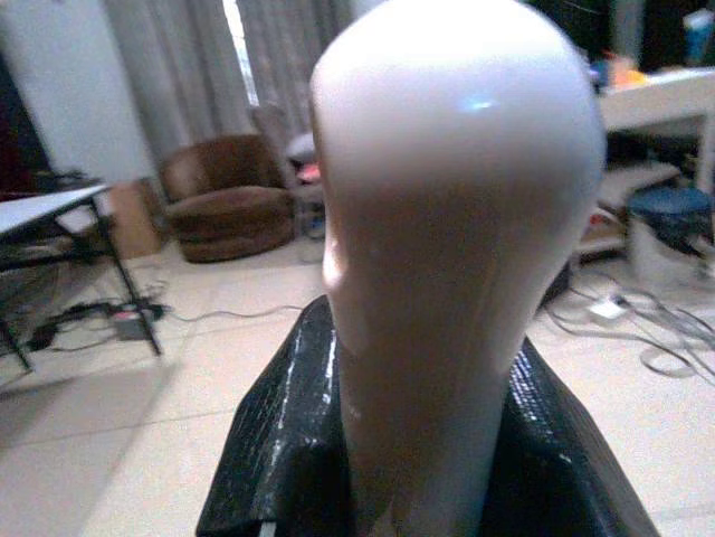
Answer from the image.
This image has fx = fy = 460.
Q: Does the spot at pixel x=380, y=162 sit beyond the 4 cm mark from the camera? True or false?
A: True
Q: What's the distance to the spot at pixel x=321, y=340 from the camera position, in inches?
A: 2.6 in
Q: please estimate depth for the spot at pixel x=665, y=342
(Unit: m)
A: 1.171 m
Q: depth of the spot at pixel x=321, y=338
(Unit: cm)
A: 6.6 cm
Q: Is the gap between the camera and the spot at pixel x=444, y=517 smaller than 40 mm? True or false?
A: False
